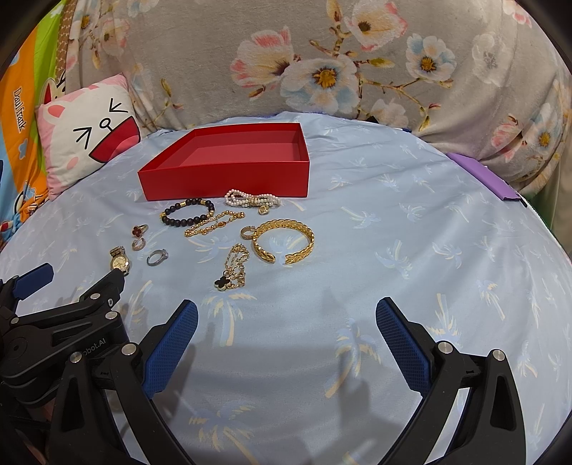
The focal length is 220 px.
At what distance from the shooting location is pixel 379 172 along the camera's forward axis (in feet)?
1.187

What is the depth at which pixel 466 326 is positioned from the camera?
136mm

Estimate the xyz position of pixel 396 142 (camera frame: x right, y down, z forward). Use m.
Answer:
(0.265, -0.239, 0.455)

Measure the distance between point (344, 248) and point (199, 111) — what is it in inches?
25.06

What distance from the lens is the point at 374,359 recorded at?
12.8 cm

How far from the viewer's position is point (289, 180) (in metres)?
0.269

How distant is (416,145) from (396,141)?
84 millimetres

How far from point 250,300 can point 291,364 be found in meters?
0.060

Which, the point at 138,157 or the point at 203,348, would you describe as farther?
the point at 138,157

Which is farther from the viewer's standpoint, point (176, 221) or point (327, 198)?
point (327, 198)

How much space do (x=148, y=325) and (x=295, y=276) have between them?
131 mm

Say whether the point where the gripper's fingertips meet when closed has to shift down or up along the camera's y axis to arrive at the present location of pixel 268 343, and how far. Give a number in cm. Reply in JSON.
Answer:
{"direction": "down", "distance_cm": 3.4}

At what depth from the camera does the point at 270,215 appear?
253 millimetres

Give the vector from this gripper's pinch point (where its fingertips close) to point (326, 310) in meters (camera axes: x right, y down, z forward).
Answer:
(0.028, 0.016, 0.031)

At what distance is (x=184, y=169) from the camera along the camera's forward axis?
0.255m

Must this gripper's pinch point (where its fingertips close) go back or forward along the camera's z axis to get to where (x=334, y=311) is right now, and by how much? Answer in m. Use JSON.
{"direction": "forward", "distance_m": 0.030}

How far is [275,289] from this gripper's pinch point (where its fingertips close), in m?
0.047

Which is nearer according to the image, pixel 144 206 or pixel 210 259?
pixel 210 259

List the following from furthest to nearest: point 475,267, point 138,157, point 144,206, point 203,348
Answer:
point 138,157 → point 144,206 → point 475,267 → point 203,348

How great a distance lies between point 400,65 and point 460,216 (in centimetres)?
46.8

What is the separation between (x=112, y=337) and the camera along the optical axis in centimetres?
7.6

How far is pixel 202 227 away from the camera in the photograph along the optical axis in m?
0.237

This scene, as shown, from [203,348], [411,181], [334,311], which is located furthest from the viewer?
[411,181]

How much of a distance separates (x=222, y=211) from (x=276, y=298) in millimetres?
136

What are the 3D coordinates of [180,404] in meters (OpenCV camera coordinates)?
(-0.068, 0.104, 0.100)

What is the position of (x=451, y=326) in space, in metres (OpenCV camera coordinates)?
(0.138, 0.072, 0.138)

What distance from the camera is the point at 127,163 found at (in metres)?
0.433
